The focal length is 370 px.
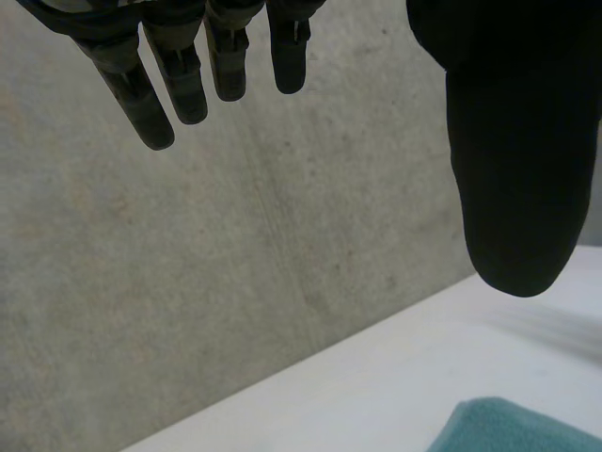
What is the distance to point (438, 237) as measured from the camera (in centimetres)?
86.2

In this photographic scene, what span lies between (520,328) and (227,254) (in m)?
0.549

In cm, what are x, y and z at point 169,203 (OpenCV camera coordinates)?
(-23.8, -4.5, 66.4)

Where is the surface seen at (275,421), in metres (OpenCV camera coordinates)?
(-0.044, 0.317, 0.606)

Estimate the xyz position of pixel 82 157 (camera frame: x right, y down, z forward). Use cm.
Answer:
(-36.9, -12.0, 61.6)

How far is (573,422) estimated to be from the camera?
1.501ft

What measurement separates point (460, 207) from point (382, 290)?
284mm

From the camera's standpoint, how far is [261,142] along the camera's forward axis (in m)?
0.716

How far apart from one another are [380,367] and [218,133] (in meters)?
0.521

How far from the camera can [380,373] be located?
0.645m

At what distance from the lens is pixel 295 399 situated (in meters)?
0.644

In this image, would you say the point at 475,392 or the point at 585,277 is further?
the point at 585,277

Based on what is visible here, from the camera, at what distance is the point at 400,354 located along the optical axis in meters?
0.680

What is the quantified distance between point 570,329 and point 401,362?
0.933 feet

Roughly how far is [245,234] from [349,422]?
369 millimetres

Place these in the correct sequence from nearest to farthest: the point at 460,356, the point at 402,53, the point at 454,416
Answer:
the point at 454,416 < the point at 460,356 < the point at 402,53

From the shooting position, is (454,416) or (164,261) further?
(164,261)

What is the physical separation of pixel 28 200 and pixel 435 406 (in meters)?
0.713

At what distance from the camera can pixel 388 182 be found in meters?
0.812

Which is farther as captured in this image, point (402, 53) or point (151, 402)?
point (402, 53)

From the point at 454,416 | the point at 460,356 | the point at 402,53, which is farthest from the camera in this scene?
the point at 402,53

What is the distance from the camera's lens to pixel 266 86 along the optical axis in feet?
2.344

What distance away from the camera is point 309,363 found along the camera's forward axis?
735 millimetres
